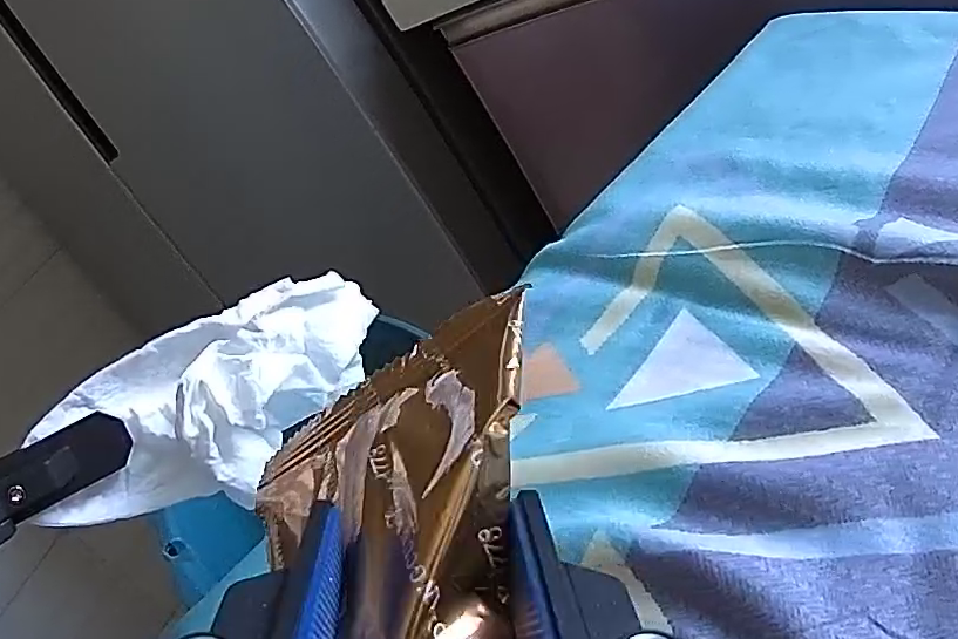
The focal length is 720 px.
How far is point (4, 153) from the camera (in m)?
1.149
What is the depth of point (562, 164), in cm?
70.5
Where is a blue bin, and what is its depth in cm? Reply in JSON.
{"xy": [202, 561], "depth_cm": 39.5}
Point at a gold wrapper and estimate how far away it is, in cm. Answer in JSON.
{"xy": [410, 455], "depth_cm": 12.1}
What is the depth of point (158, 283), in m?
1.198
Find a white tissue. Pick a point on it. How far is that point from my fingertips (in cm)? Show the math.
Where the fingertips would meet: pixel (424, 544), depth ≈ 12.9 cm
White tissue: pixel (209, 398), depth ≈ 19.6 cm
Ahead = object depth − fingertip depth = 19.6 − 12.9 = 6.7 cm
Right of the fingertips ≈ -6.0 cm
Down from the fingertips ≈ -2.2 cm
Straight-line distance = √(ahead² + right² + down²) = √(6.7² + (-6.0)² + (-2.2)²) = 9.3 cm
